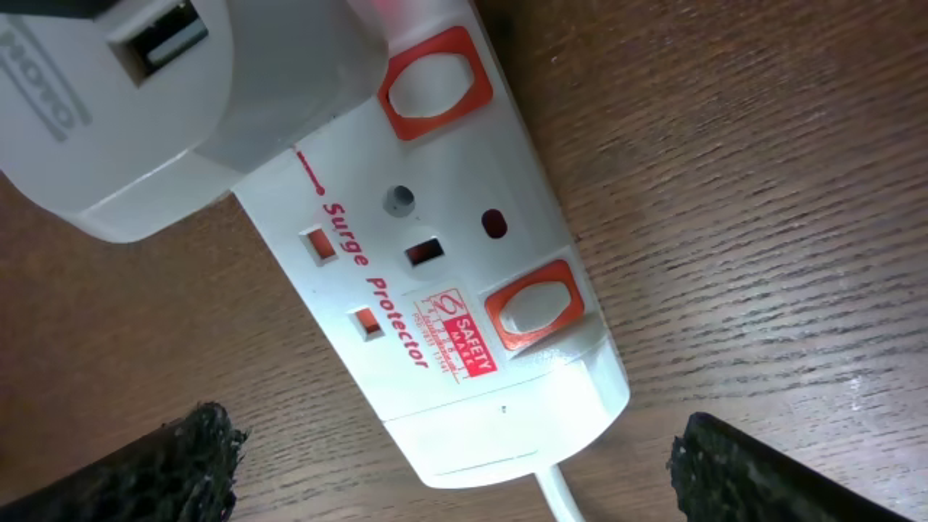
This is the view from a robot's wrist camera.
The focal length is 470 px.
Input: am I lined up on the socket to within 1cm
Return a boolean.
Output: False
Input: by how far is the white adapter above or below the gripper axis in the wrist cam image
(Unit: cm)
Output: Up 6cm.
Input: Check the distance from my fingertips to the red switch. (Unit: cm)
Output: 3cm.
